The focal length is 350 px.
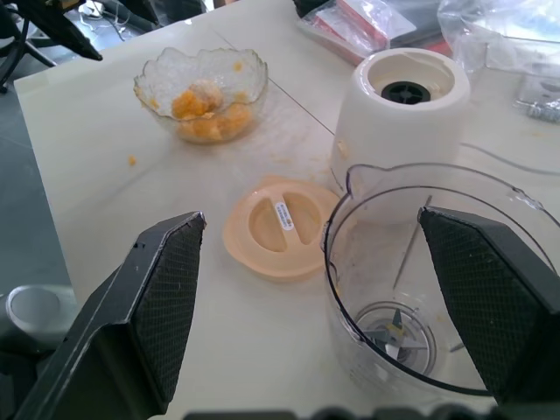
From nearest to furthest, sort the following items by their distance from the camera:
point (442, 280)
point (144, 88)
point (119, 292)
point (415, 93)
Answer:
point (119, 292) < point (442, 280) < point (415, 93) < point (144, 88)

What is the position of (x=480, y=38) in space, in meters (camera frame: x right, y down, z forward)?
(0.325, -0.270, 0.542)

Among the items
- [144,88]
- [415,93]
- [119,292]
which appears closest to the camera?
[119,292]

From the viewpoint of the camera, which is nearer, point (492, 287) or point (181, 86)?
point (492, 287)

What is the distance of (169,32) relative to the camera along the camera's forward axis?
71.7cm

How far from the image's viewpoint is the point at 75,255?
0.413m

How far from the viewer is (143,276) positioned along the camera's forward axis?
0.064m

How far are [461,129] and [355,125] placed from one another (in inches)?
4.00

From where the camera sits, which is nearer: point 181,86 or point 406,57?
point 406,57

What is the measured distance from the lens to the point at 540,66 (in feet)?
1.625

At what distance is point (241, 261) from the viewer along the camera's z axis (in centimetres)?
36.3

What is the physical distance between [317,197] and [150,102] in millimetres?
285

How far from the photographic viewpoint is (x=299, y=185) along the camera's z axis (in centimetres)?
41.7

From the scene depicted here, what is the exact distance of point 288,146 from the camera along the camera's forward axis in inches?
19.39

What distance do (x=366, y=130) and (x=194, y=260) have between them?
0.277m

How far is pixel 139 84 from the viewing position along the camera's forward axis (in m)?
0.483

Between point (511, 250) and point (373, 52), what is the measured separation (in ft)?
1.853

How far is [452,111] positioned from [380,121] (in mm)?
64

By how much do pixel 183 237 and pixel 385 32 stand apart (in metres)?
0.599

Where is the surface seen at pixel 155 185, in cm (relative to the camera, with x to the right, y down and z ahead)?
(-15.9, -3.1, 46.0)

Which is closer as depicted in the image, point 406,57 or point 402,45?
point 406,57

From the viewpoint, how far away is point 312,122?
0.520 meters

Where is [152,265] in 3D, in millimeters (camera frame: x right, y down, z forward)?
(-23, 11, 66)
